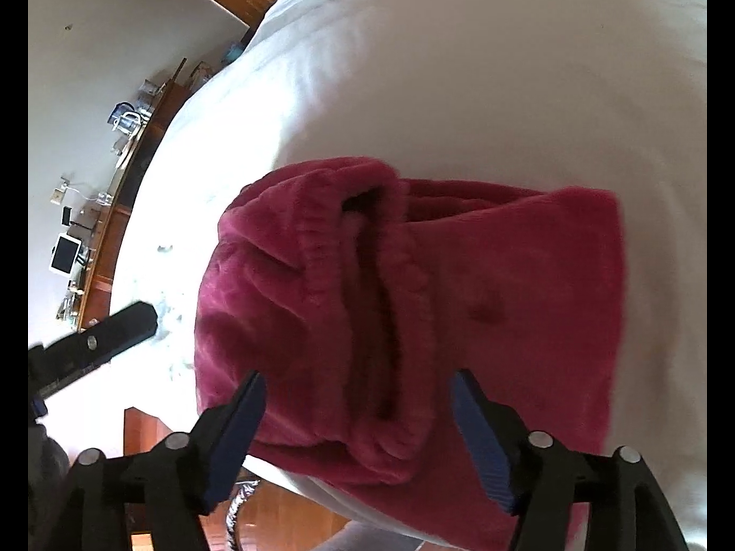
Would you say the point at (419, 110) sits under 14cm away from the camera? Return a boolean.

False

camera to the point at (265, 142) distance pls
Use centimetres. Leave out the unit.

39.3

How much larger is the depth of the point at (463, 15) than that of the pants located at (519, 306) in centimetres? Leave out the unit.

11.1

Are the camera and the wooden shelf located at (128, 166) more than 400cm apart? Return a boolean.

False

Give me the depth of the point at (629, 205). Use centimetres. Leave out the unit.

14.8

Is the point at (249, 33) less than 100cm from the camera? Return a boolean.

False

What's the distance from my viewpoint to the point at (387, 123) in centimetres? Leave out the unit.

27.9

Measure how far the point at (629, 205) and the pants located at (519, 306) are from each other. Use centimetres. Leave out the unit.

10.7

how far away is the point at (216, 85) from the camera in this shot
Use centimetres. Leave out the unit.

54.1

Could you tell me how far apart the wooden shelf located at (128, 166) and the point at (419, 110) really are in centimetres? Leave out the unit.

206.6

